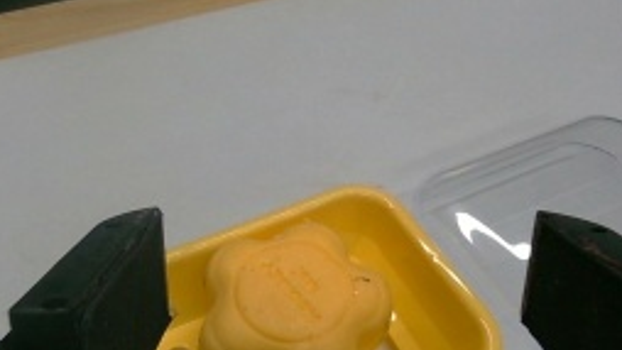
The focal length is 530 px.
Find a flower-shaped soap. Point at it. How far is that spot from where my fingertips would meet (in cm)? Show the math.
Where the fingertips would meet: pixel (339, 248), depth ≈ 11.4 cm
Flower-shaped soap: pixel (299, 316), depth ≈ 16.5 cm
Forward = object depth − fingertip depth = 16.5 − 11.4 = 5.1 cm
Right of the fingertips ≈ -0.8 cm
Down from the fingertips ≈ 2.5 cm
Straight-line distance = √(forward² + right² + down²) = √(5.1² + (-0.8)² + 2.5²) = 5.7 cm
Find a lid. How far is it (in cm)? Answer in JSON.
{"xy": [591, 172], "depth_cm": 27.3}
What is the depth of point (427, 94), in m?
0.31
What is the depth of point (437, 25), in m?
0.35
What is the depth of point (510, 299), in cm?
22.4
